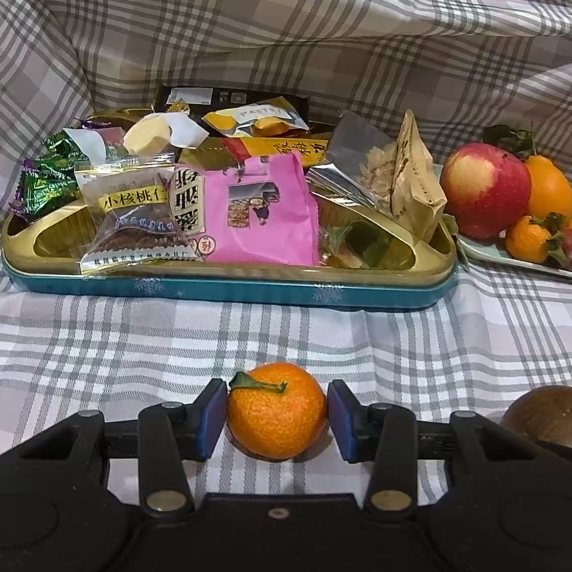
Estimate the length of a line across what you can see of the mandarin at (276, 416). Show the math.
True span ≈ 3.9 cm
Endpoints: (276, 362), (276, 460)
Span in the image = 460 - 362 = 98 px
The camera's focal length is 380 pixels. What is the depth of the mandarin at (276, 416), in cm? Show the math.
Depth = focal length * true span / span in the image = 380 * 3.9 / 98 = 15.1 cm
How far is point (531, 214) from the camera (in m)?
0.267
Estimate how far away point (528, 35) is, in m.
0.209
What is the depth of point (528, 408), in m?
0.147
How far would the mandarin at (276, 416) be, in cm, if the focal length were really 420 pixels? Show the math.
Depth = focal length * true span / span in the image = 420 * 3.9 / 98 = 16.7 cm
